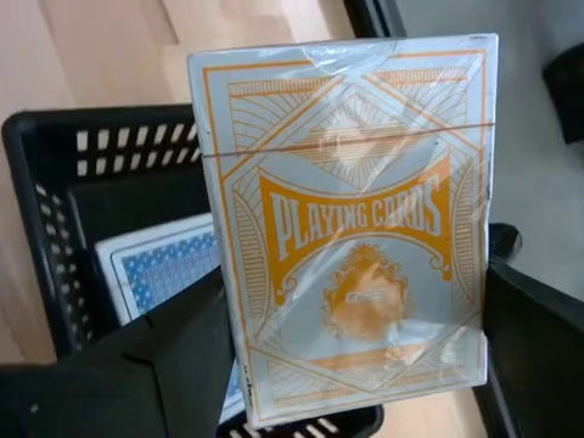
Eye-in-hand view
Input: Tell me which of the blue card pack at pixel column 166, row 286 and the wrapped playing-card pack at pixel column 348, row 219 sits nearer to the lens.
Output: the wrapped playing-card pack
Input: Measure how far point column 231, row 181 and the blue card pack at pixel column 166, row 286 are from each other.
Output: 104 millimeters
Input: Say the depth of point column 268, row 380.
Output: 101 millimeters
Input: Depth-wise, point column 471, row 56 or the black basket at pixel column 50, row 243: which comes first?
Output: point column 471, row 56
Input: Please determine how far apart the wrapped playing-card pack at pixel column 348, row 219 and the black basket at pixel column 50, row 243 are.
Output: 100 millimeters
